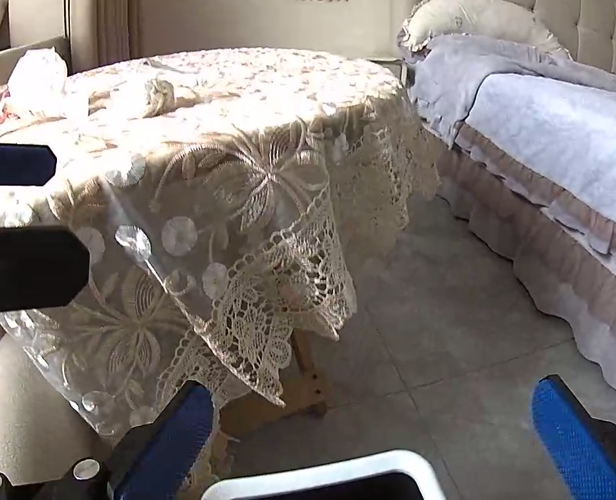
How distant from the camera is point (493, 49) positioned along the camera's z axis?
1176 mm

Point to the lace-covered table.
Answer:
[244,161]

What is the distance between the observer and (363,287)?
963 mm

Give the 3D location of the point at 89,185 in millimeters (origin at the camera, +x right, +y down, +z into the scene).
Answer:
(-123, -37, 197)

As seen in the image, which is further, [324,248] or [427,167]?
[427,167]

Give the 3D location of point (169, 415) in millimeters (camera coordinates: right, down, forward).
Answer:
(-36, 40, 89)

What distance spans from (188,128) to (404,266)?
0.86 metres

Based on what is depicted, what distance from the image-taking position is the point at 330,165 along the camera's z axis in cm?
28.8

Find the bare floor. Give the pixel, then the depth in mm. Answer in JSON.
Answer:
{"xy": [439, 316], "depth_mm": 870}

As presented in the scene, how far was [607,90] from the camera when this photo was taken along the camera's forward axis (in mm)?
1092

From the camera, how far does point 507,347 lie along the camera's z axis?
30.48 inches

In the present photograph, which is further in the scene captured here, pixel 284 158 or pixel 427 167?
pixel 427 167

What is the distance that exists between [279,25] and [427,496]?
1724 mm

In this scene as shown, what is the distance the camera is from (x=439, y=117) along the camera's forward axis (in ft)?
3.98

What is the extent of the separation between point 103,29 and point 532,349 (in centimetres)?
151.0

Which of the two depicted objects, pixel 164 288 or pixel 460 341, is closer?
pixel 164 288

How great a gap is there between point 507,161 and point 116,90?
0.89 meters

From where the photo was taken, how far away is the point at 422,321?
858 millimetres

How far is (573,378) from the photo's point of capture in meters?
0.68
